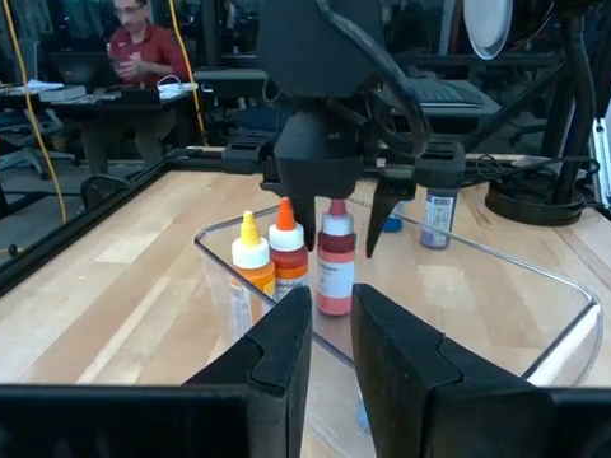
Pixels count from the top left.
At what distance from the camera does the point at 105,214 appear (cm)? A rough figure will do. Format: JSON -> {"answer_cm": 58}
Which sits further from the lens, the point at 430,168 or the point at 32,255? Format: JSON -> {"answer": "point at 32,255"}
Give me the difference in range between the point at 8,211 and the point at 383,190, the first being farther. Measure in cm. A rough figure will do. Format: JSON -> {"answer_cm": 230}
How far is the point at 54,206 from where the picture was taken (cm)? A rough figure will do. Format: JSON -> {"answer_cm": 271}
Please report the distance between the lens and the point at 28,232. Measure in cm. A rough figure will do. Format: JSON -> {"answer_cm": 237}
